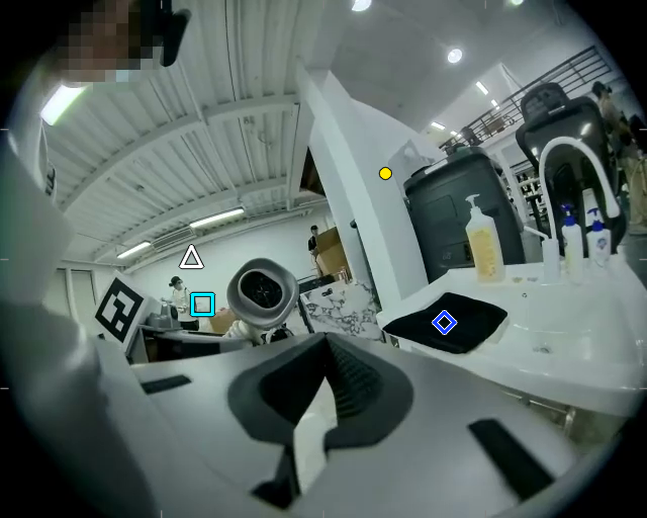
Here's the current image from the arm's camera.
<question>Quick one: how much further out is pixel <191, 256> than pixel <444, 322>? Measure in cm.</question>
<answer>319</answer>
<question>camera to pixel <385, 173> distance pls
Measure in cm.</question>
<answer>81</answer>
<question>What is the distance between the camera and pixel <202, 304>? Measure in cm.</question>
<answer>351</answer>
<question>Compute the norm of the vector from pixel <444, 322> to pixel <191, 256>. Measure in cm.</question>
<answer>523</answer>
